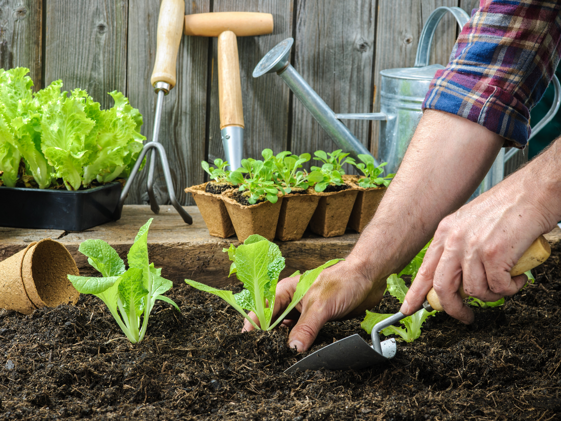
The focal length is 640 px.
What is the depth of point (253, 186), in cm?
71.7
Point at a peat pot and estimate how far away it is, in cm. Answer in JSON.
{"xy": [252, 216], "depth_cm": 71.2}
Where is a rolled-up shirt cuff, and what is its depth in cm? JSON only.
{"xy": [480, 105], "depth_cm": 58.6}
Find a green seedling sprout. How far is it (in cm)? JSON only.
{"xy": [260, 280], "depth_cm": 58.7}
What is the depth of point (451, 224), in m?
0.52
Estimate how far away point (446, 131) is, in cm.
60.6
